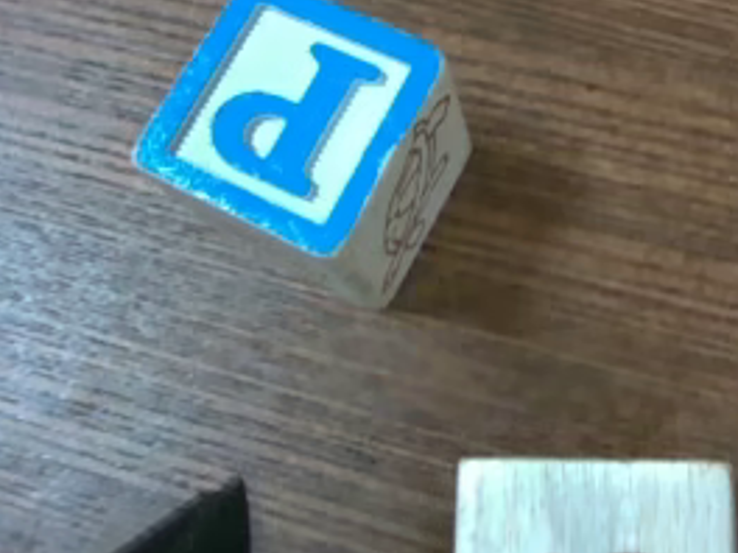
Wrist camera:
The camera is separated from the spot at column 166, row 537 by 9 cm.
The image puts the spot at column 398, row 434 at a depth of 13 cm.
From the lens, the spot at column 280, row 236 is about 11 cm away.
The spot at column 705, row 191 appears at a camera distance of 13 cm.
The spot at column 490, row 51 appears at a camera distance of 15 cm.
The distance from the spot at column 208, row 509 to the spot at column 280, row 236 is 3 cm.
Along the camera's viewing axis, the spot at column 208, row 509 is 9 cm out.
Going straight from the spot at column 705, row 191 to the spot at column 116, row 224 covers 9 cm.
